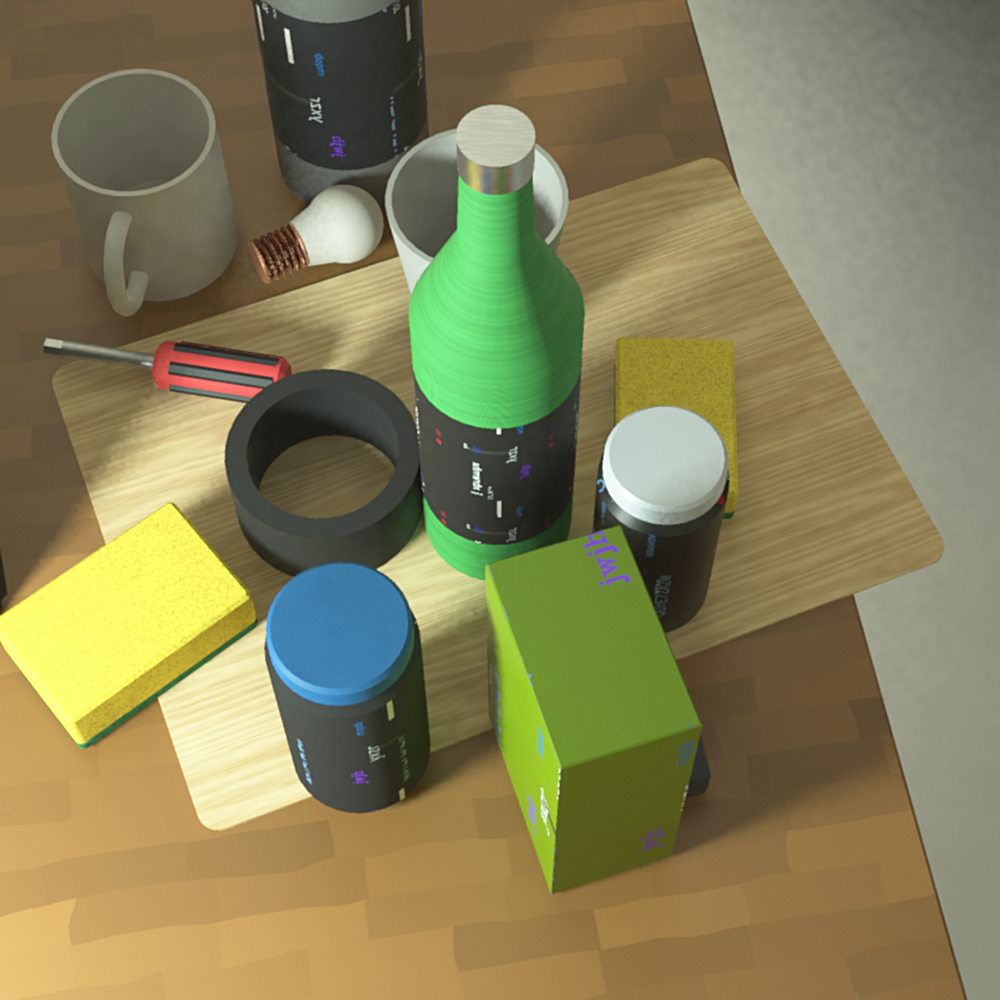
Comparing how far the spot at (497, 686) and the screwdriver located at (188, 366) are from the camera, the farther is the screwdriver located at (188, 366).
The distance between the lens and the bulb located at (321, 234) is 1020mm.
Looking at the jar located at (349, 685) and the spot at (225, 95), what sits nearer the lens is the jar located at (349, 685).
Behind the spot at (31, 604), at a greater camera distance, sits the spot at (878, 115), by 1036mm.
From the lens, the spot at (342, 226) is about 1018mm away.
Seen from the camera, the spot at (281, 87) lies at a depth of 996mm.
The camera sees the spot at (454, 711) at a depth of 922mm.
